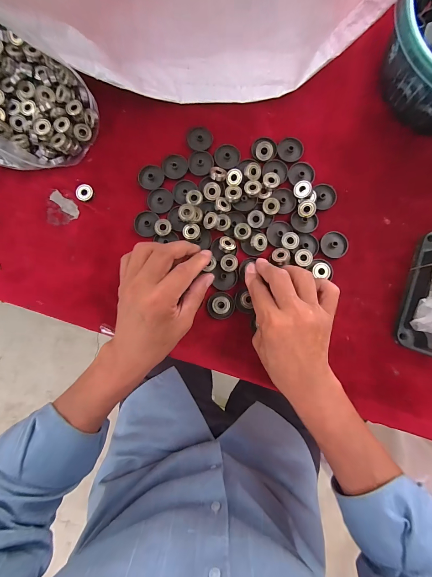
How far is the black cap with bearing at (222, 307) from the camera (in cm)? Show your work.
Edges: (206, 305), (234, 305)
Real size ≈ 3.4 cm
Apparent size = 234 - 206 = 28 px
Focal length ≈ 260 px
Depth = focal length × real size / apparent size = 260 × 3.4 / 28 = 31.6 cm
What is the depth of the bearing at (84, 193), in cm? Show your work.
Edges: (75, 193), (94, 193)
Real size ≈ 2.5 cm
Apparent size = 94 - 75 = 19 px
Depth = focal length × real size / apparent size = 260 × 2.5 / 19 = 34.2 cm
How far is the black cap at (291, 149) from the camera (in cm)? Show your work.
Edges: (276, 150), (303, 150)
Real size ≈ 3.5 cm
Apparent size = 303 - 276 = 27 px
Depth = focal length × real size / apparent size = 260 × 3.5 / 27 = 33.7 cm
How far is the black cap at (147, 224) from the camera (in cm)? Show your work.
Edges: (146, 211), (146, 238)
Real size ≈ 3.4 cm
Apparent size = 238 - 211 = 27 px
Depth = focal length × real size / apparent size = 260 × 3.4 / 27 = 32.7 cm
